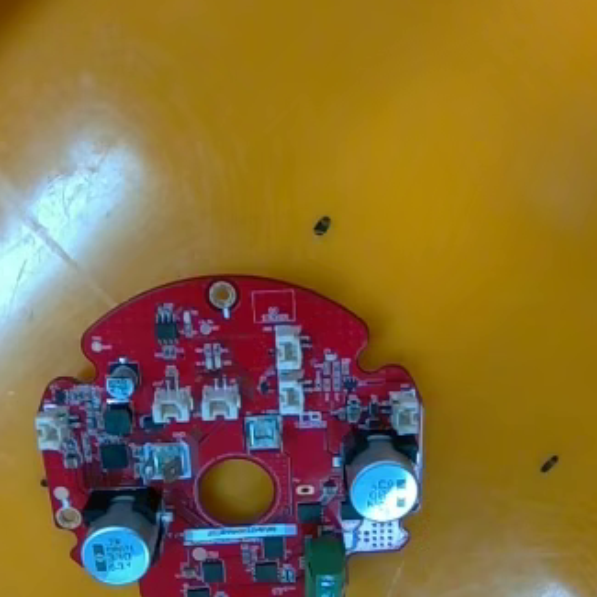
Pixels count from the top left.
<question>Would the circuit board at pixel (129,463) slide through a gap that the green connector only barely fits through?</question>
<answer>no</answer>
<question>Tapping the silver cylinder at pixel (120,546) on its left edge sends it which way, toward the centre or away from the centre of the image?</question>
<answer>toward the centre</answer>
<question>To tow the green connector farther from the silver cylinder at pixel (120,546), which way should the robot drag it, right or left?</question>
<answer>right</answer>
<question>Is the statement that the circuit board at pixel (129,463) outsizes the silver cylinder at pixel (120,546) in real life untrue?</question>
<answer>no</answer>
